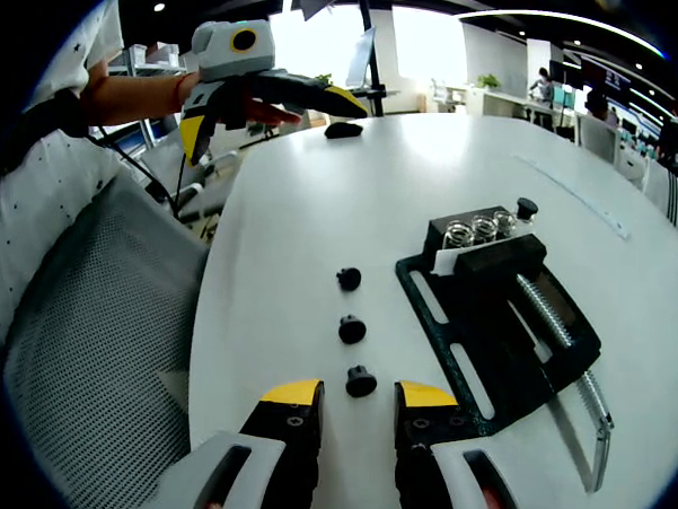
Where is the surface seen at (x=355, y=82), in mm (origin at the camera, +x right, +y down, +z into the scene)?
(53, -660, 745)

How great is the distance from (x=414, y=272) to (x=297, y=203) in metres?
0.189

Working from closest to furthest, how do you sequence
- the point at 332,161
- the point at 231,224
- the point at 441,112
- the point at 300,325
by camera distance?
the point at 300,325 < the point at 231,224 < the point at 332,161 < the point at 441,112

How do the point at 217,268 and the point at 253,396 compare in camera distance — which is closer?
the point at 253,396

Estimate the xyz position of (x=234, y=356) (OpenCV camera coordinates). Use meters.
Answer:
(-0.082, 0.076, 0.159)

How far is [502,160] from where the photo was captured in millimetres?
355

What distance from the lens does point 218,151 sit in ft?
10.745

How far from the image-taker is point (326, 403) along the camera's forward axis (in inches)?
4.96

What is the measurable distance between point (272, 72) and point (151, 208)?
20.2cm

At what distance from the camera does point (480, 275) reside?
128 mm

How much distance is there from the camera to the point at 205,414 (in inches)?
4.87

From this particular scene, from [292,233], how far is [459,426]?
0.237 meters

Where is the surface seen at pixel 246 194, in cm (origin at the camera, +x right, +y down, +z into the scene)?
(-15.5, -10.1, 37.2)

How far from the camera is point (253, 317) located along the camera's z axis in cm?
18.4

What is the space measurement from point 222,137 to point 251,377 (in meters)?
4.254

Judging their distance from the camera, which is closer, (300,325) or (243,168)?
(300,325)

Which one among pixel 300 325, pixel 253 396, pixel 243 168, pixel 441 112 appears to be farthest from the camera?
pixel 441 112

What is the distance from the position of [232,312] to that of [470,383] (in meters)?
0.193

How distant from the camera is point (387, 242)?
22.5 centimetres

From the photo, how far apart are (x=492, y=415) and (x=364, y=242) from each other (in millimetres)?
184

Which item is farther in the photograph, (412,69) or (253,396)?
(412,69)

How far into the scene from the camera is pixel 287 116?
0.243 m

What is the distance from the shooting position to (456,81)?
11.832ft
